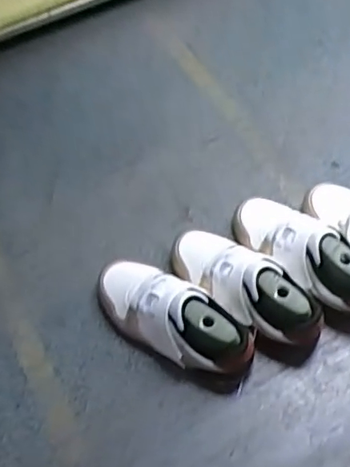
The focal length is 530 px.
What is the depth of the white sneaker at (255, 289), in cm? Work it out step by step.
Edges: (177, 239), (319, 334)
Actual span across the line of sight ≈ 17.6 cm
Span in the image = √((319 − 177)² + (334 − 239)²) = 171 px
Distance = focal length × actual span / span in the image = 530 × 17.6 / 171 = 54.5 cm
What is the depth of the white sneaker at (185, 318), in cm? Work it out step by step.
Edges: (100, 274), (250, 367)
Actual span across the line of sight ≈ 17.8 cm
Span in the image = √((250 − 100)² + (367 − 274)²) = 176 px
Distance = focal length × actual span / span in the image = 530 × 17.8 / 176 = 53.6 cm
